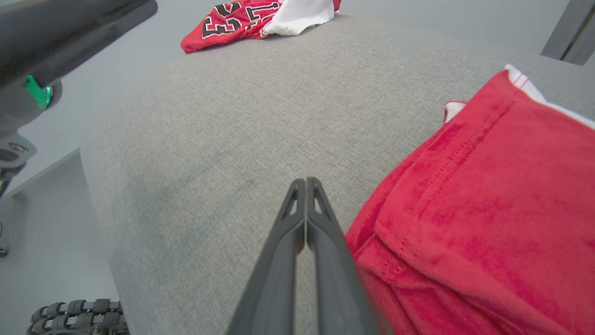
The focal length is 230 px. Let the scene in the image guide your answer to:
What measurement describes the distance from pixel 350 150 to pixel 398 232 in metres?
0.10

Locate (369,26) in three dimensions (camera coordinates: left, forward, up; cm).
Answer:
(-10.9, 34.5, 21.3)

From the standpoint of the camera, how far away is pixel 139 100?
1.127 ft

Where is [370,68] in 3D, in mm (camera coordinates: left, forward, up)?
(-82, 260, 112)

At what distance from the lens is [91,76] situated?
76.6 cm

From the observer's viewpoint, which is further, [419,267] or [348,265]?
[419,267]

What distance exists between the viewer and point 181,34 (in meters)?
0.87

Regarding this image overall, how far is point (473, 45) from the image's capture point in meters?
0.26

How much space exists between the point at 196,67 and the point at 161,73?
0.08 metres

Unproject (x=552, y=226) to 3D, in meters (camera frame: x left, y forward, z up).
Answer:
(-0.101, 0.087, -0.024)

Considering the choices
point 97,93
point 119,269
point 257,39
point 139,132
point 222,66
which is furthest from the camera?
point 97,93

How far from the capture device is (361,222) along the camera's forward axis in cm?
11.0

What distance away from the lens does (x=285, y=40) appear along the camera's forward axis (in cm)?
35.9

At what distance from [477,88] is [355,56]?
13.6 cm

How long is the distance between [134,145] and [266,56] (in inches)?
8.37

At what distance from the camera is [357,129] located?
0.20m

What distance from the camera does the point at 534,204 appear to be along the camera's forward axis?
93mm

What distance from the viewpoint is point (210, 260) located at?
16.5 cm

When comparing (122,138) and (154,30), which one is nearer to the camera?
(122,138)

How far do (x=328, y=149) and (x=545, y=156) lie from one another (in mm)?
129

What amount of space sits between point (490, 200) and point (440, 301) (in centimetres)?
4.9

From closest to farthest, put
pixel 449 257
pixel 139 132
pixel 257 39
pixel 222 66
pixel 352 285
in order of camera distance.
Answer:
1. pixel 352 285
2. pixel 449 257
3. pixel 139 132
4. pixel 222 66
5. pixel 257 39
